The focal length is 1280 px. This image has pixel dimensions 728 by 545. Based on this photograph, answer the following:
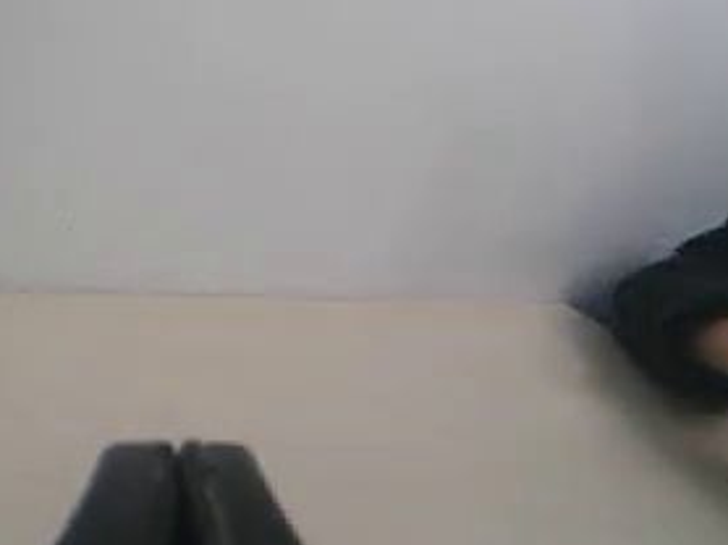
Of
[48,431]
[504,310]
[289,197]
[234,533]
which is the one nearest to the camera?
[234,533]

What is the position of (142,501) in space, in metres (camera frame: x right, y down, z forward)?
(-0.017, 0.018, 0.101)

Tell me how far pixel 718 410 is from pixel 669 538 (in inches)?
9.99

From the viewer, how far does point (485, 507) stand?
28.53 inches

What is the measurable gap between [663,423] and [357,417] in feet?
0.864

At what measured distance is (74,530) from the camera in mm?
96

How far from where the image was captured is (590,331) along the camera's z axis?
1084 millimetres

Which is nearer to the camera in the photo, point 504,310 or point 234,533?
point 234,533

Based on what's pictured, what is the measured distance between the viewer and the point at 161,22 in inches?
29.71

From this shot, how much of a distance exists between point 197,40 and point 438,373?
282 millimetres

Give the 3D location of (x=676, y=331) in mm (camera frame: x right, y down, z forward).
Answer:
(222, 41, 982)

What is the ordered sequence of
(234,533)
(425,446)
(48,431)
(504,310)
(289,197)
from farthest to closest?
(504,310) → (289,197) → (425,446) → (48,431) → (234,533)

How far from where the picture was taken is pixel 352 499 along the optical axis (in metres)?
0.684

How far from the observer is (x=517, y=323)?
3.438 feet

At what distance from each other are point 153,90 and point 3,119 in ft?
0.324

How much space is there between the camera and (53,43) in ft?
2.348

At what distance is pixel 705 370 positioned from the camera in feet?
3.187

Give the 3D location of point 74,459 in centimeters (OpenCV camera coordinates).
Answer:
(-14.1, 9.2, 62.4)

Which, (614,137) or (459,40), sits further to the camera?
(614,137)

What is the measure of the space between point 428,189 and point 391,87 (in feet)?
0.343

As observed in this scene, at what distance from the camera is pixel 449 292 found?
1058 millimetres

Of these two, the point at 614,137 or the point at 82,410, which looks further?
the point at 614,137

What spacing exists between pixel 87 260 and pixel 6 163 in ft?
0.334
